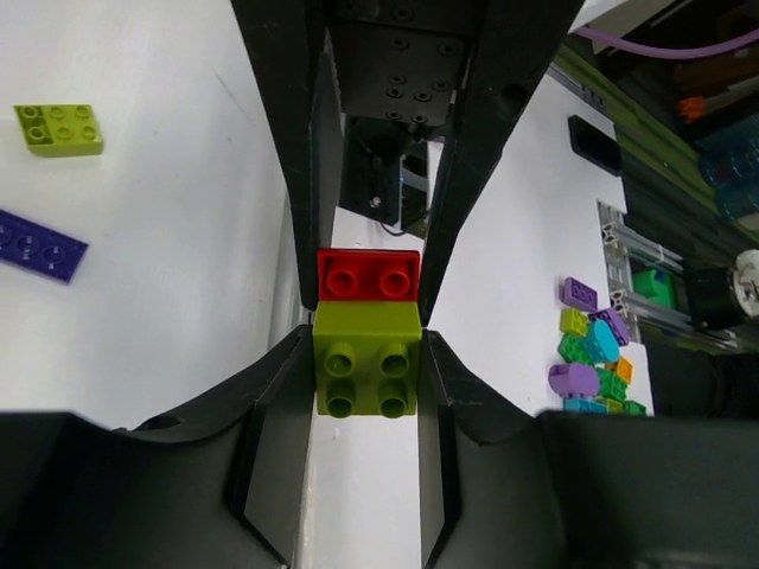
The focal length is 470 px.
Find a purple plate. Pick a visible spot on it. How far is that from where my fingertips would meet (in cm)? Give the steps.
Where the fingertips would meet: pixel (360, 340), depth ≈ 14.9 cm
Purple plate: pixel (38, 243), depth ≈ 31.1 cm
Ahead = object depth − fingertip depth = 31.1 − 14.9 = 16.2 cm
Right of the fingertips ≈ -22.4 cm
Down from the fingertips ≈ -4.7 cm
Straight-line distance = √(ahead² + right² + down²) = √(16.2² + (-22.4)² + (-4.7)²) = 28.0 cm
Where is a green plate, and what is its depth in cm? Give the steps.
Pixel: (59, 128)
Opposite edges: (58, 104), (58, 157)
Size in pixels = 157 − 104 = 53 px
Physical size ≈ 3.7 cm
Depth = focal length × physical size / size in pixels = 470 × 3.7 / 53 = 32.8 cm
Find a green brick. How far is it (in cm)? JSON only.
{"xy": [367, 377], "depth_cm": 14.1}
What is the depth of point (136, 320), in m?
0.343
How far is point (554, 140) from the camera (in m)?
0.772
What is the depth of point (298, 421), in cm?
11.5
